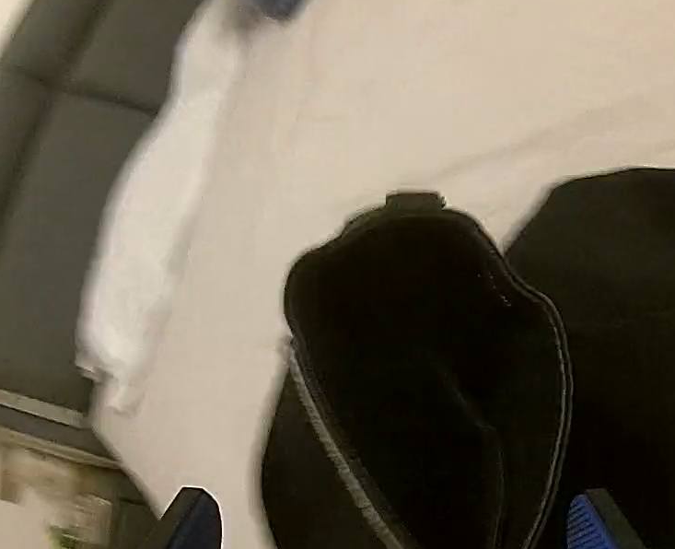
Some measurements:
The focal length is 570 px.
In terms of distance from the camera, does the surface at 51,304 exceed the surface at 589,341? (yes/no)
Yes
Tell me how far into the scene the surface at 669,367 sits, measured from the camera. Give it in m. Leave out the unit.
0.2
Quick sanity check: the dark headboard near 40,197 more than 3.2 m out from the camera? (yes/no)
No
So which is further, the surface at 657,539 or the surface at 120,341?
surface at 120,341
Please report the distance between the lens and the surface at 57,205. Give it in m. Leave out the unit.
1.5
